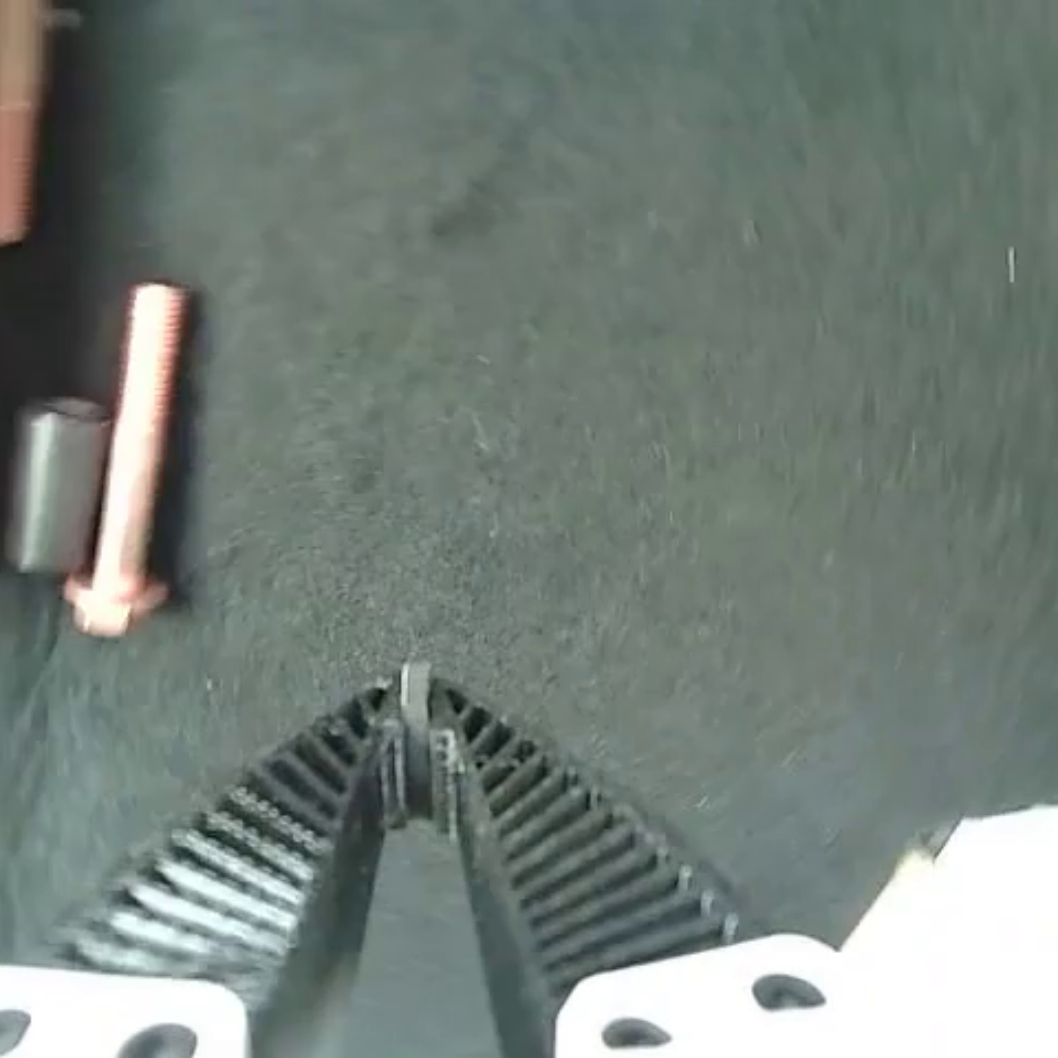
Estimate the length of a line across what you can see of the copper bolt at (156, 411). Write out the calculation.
Actual size ≈ 8.0 cm
Edges: (105, 636), (184, 290)
Apparent size = √((184 - 105)² + (636 - 290)²) = 355 px
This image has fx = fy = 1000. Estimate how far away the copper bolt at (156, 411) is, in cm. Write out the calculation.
Distance from the camera = focal length · actual size / apparent size = 1000 · 8.0 / 355 = 22.5 cm
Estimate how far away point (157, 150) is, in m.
0.190
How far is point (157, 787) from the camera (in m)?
0.248
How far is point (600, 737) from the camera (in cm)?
23.9
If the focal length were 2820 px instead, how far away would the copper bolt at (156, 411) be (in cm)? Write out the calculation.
Distance from the camera = focal length · actual size / apparent size = 2820 · 8.0 / 355 = 63.5 cm
